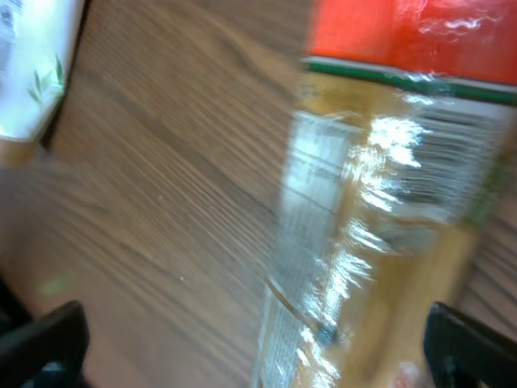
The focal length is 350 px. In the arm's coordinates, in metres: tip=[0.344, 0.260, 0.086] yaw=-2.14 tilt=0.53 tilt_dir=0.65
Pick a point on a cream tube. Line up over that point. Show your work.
Cream tube: at (22, 37)
Going straight down, the gripper lands at: (345, 220)
Offset right in the image ≈ -0.214 m
Offset up in the image ≈ 0.098 m
Image right, in the arm's axes = (cos(yaw), sin(yaw)) = (cos(-2.14), sin(-2.14)) = (-0.539, -0.842)
Image up, in the arm's axes = (-sin(yaw), cos(yaw)) = (0.842, -0.539)
Move = offset right × image right + offset up × image up = -0.214 × (-0.539, -0.842) + 0.098 × (0.842, -0.539) = (0.198, 0.127) m
Goal = tip + move = (0.344, 0.260) + (0.198, 0.127) = (0.542, 0.387) m
Distance to move = √(0.198² + 0.127²) = 0.235 m
Lined up to begin with (within 0.02 m)? 0.235 ≥ 0.02, so no
